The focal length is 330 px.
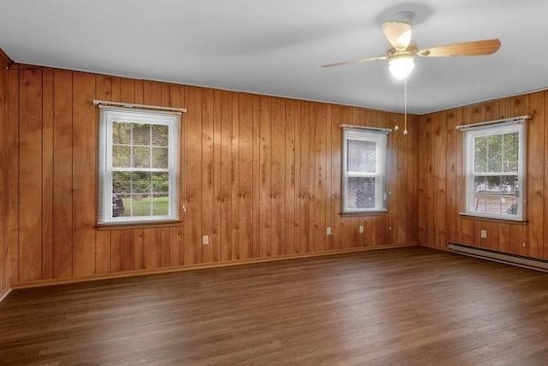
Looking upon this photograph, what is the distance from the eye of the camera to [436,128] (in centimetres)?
583

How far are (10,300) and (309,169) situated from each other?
3.90 m

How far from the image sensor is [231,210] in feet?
15.2

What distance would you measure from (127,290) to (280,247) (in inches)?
87.1

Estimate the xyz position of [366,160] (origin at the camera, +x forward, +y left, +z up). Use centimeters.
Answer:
(572, -158, 39)

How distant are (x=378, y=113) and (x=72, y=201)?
476 cm

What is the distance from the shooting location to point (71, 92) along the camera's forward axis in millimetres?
3770

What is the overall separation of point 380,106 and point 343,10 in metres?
3.34

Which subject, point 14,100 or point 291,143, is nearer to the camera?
point 14,100

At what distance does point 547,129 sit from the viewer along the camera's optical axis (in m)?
4.36

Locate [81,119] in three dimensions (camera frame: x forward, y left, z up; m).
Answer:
(3.82, 2.21, 0.73)

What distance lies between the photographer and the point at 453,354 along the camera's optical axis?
7.30 feet

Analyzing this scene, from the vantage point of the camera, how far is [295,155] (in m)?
5.09

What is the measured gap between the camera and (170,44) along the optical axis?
3032 mm

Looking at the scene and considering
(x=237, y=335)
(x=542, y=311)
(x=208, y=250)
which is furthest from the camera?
(x=208, y=250)

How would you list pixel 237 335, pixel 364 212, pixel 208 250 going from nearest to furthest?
1. pixel 237 335
2. pixel 208 250
3. pixel 364 212

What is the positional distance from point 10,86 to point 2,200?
3.97ft

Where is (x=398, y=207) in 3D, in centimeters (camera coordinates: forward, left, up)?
(596, -222, -44)

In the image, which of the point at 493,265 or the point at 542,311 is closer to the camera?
the point at 542,311

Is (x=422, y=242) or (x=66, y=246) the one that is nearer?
(x=66, y=246)

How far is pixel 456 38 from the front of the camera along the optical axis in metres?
2.86

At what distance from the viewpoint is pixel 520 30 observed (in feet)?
8.90

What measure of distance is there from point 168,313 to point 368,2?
2905 mm
